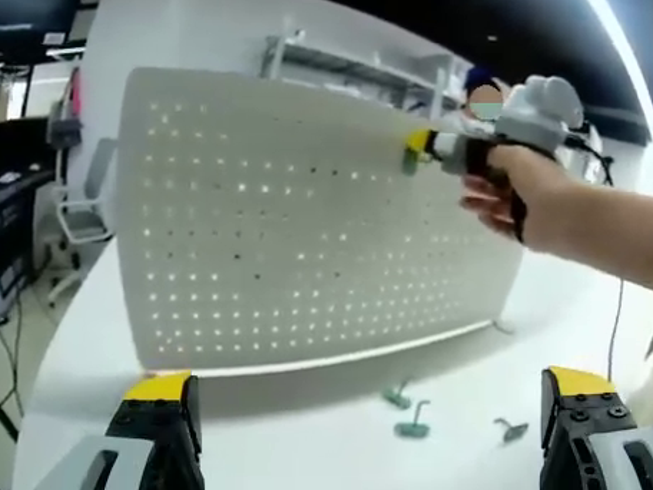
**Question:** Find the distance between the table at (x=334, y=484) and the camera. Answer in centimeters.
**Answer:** 24.7 cm

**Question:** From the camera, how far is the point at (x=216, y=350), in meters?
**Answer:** 0.367 m

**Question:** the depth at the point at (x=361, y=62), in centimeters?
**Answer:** 214.6 cm

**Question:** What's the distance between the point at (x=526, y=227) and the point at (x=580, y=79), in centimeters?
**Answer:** 432.6 cm

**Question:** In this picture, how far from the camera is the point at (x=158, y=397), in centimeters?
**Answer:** 8.4 cm

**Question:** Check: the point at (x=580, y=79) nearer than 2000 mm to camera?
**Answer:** Nope

